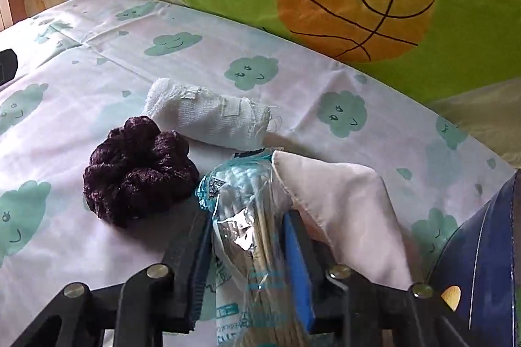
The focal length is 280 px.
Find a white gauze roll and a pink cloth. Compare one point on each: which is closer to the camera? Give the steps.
White gauze roll: at (210, 115), depth: about 16.5 cm
Pink cloth: at (352, 206), depth: about 11.5 cm
Comparison: 11.5 < 16.5
Closer to the camera: pink cloth
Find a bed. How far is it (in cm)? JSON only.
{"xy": [68, 151], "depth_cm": 16.3}
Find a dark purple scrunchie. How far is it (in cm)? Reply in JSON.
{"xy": [138, 174], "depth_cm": 12.8}
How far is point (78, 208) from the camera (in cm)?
13.7
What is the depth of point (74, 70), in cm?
22.7
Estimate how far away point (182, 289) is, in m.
0.073
